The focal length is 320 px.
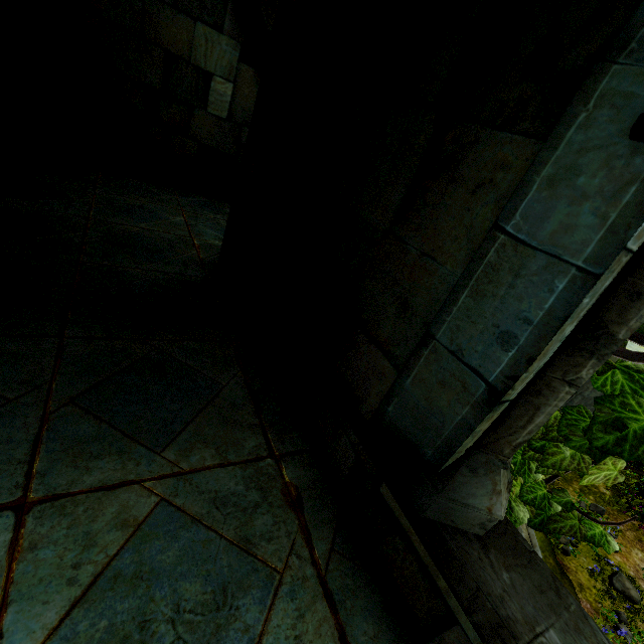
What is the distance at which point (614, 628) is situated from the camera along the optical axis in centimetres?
709

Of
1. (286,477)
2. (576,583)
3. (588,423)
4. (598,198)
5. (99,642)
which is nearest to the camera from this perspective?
(598,198)

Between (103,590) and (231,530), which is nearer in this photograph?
(103,590)

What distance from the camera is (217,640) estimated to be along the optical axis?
915 millimetres

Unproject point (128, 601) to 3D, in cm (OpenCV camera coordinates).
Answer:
(-55, 79, 92)

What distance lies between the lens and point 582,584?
25.5ft

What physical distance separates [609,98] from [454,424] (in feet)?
2.97

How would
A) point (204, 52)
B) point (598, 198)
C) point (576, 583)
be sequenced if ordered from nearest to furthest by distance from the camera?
point (598, 198)
point (204, 52)
point (576, 583)

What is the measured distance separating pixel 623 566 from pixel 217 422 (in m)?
12.8

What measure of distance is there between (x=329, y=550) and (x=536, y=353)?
1.03 metres

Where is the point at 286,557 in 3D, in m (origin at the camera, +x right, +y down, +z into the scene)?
(-0.13, 0.85, 1.15)

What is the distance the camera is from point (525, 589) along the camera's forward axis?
3.20 ft

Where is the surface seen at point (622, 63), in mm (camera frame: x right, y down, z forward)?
(670, -575, 718)

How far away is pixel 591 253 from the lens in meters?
0.75

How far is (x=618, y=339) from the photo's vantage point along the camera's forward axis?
0.81 meters

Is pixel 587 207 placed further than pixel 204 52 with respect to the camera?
No

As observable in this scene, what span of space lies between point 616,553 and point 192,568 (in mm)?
13072

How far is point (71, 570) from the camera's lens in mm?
927

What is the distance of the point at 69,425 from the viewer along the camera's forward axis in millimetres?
1270

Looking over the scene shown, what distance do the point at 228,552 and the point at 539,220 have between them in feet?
4.60

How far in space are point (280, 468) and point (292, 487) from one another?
10 cm

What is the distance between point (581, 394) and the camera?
39.4 feet

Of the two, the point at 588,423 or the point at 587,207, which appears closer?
the point at 587,207
